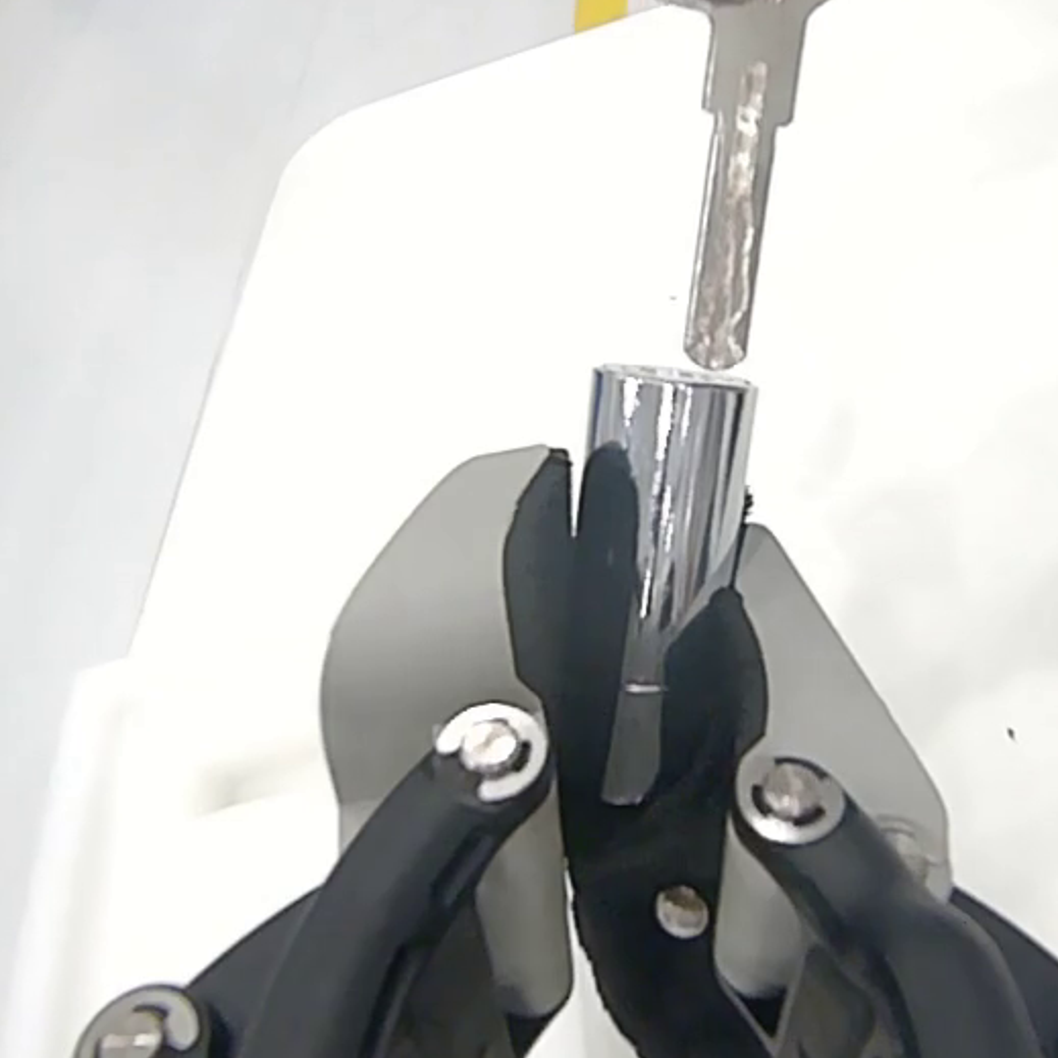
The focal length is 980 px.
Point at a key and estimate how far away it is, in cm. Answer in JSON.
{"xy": [743, 125], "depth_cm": 10.6}
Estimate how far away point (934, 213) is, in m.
0.411
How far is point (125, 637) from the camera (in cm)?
134.7
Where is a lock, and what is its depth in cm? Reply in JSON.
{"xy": [671, 453], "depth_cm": 10.6}
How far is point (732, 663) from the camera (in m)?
0.104
